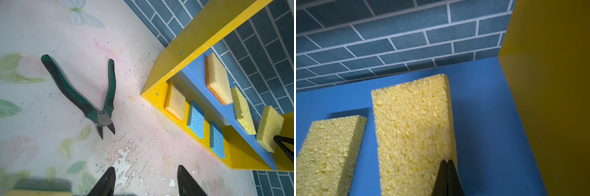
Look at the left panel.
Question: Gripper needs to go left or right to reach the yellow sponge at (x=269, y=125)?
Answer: right

